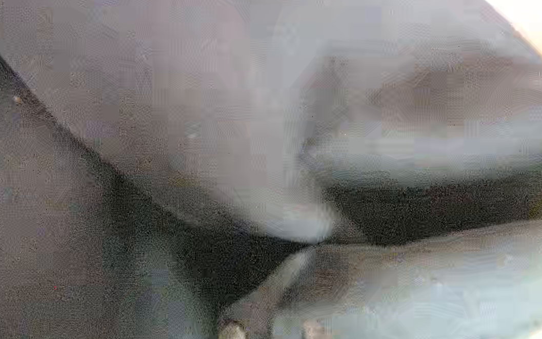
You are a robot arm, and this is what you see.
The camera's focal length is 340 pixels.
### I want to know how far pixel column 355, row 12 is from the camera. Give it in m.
Somewhere near 0.135 meters.

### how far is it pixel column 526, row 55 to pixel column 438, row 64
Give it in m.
It comes to 0.034 meters.

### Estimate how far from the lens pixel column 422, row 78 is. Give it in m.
0.137 meters or so.

